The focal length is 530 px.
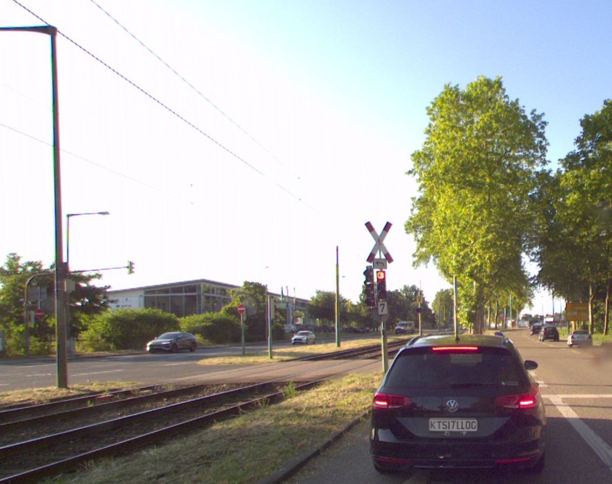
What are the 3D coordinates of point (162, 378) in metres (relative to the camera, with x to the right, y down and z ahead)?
(-4.65, 4.77, 20.53)

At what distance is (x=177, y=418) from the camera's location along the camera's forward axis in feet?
35.8

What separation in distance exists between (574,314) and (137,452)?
6322 centimetres

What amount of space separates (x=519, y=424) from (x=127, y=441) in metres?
5.75

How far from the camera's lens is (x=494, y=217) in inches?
1351

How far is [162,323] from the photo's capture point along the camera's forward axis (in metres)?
56.4

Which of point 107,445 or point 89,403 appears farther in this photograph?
point 89,403

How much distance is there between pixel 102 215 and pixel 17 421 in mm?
34056

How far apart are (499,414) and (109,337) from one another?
5052 cm

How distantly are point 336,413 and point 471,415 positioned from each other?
450cm

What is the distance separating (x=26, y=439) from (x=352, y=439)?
18.5 feet

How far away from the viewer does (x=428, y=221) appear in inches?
2290

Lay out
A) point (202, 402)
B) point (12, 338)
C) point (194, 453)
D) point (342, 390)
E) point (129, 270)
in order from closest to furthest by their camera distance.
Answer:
point (194, 453) → point (342, 390) → point (202, 402) → point (129, 270) → point (12, 338)

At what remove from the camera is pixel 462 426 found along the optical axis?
4484 millimetres

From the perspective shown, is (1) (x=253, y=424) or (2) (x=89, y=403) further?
(2) (x=89, y=403)

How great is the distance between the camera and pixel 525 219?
33.4m

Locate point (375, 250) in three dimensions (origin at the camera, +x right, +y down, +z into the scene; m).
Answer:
(2.09, 0.21, 15.90)

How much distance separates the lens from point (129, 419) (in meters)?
10.7

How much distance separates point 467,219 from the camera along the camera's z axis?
113 feet

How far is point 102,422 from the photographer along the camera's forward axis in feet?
36.8

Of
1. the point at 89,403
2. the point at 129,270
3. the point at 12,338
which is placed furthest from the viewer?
the point at 12,338

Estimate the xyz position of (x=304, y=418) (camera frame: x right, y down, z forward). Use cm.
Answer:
(1, 269, 848)
